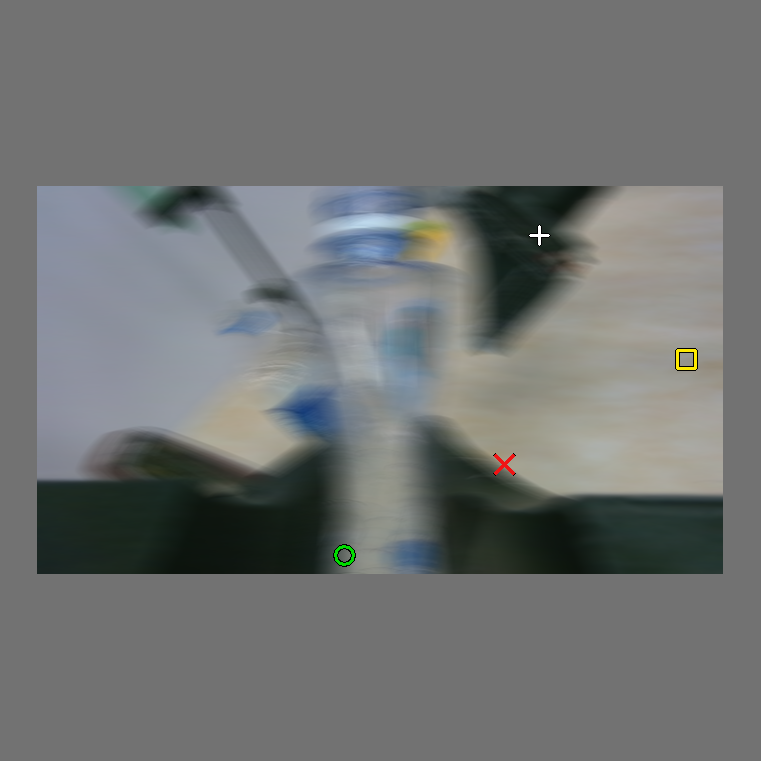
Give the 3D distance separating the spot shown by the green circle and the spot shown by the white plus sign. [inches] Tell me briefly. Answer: Close to 9.3 inches.
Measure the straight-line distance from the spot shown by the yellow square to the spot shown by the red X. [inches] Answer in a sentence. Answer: I'd say 8.1 inches.
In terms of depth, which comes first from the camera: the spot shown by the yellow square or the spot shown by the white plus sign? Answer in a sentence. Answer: The spot shown by the white plus sign is nearer.
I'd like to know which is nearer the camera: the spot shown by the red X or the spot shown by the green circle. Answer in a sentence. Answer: The spot shown by the green circle is nearer.
